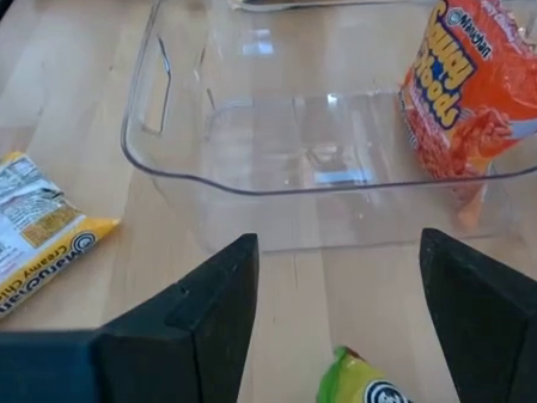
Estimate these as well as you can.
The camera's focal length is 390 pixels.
In end-effector terms, how much left/right and up/down until the tool tip points at the red packet seen at (480, 79)? (Unit: centimetres)

9.8 centimetres right; 3.4 centimetres up

For the fingers to point straight at the green-and-yellow packet seen at (361, 382), how much horizontal and vertical travel is needed? (Unit: centimetres)

1.5 centimetres right; 7.9 centimetres down

What advance is still needed to bring the fingertips level with the red packet seen at (480, 79)? (Unit: centimetres)

14.7 centimetres

how far do the fingers have to go forward to get to the green-and-yellow packet seen at (361, 382)
(Unit: centimetres)

2.8 centimetres

